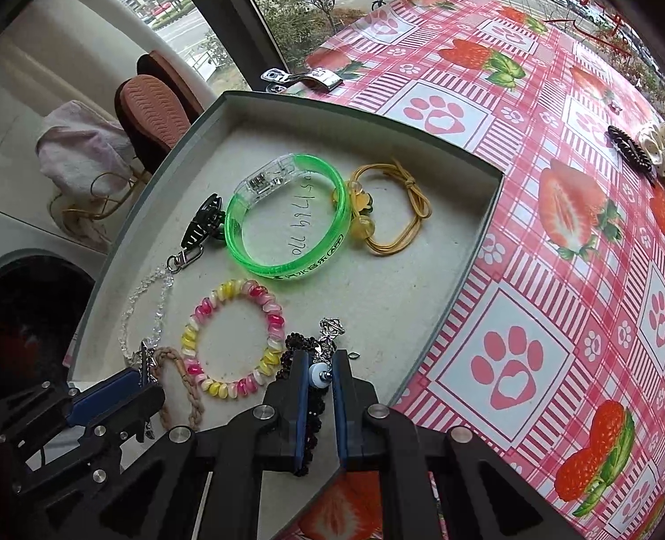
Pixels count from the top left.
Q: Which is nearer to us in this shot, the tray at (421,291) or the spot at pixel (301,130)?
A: tray at (421,291)
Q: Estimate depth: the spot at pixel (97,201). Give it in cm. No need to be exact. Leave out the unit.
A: 38
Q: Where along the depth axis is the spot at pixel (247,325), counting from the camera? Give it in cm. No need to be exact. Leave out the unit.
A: 15
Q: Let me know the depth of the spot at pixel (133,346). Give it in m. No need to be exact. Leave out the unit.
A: 0.17
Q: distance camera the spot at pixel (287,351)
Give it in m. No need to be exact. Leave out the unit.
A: 0.14
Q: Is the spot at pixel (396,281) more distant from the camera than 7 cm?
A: Yep
